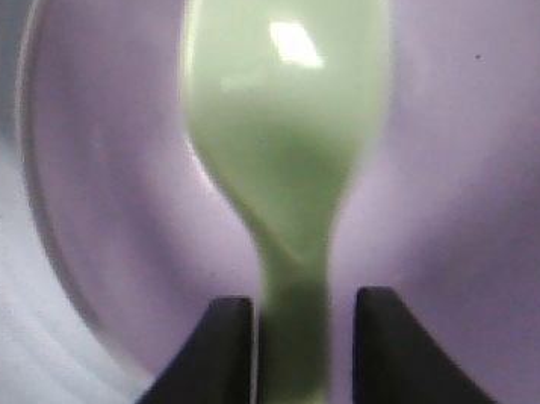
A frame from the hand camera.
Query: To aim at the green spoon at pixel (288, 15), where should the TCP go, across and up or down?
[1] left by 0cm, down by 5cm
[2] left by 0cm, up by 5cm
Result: [2]
